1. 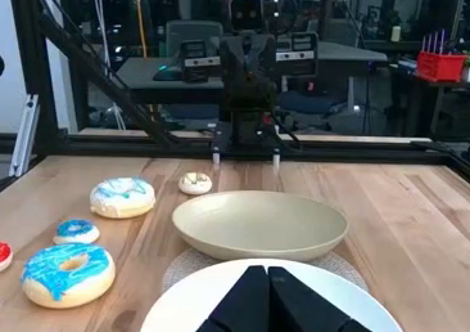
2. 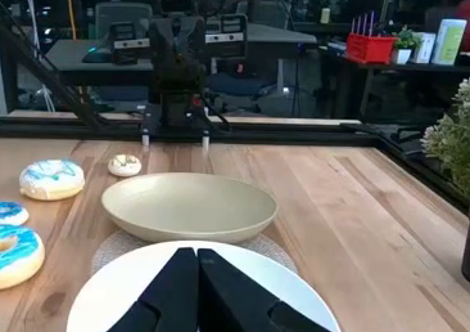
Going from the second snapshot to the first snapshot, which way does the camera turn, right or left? Left.
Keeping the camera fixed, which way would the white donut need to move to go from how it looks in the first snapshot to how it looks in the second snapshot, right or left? Left.
